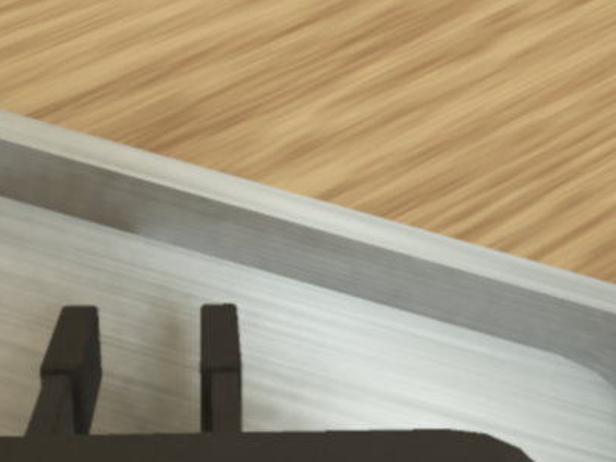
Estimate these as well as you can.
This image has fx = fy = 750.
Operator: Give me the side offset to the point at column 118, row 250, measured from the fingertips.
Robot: The left/right displacement of the point at column 118, row 250 relative to the tool tip is 0.4 inches to the left.
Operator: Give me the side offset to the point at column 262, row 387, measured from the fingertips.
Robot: The left/right displacement of the point at column 262, row 387 relative to the tool tip is 0.8 inches to the right.
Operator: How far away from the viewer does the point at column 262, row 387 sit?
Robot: Relative to the camera, the point at column 262, row 387 sits at a depth of 6.3 inches.
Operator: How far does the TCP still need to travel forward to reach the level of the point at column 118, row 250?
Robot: The point at column 118, row 250 lies ahead of the gripper tips, along the gripper axis, by 1.6 inches.
